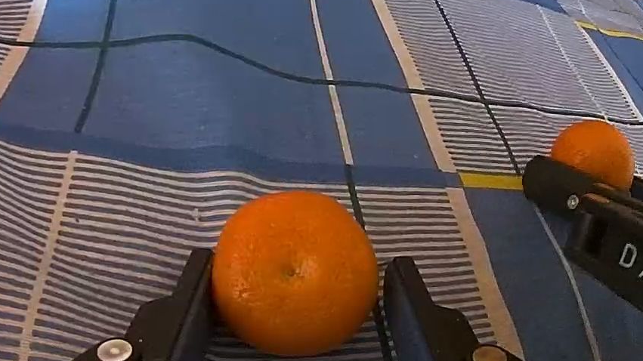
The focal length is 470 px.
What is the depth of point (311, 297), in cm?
9.5
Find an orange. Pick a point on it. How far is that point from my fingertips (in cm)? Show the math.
Where the fingertips would meet: pixel (298, 263), depth ~ 13.1 cm
Orange: pixel (296, 270), depth ~ 9.7 cm
Ahead = object depth - fingertip depth = 9.7 - 13.1 = -3.4 cm
Right of the fingertips ~ 0.0 cm
Down from the fingertips ~ -0.7 cm
Total distance = sqrt(ahead**2 + right**2 + down**2) = sqrt((-3.4)**2 + 0.0**2 + (-0.7)**2) = 3.5 cm
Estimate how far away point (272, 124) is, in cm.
16.0
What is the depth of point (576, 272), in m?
0.144
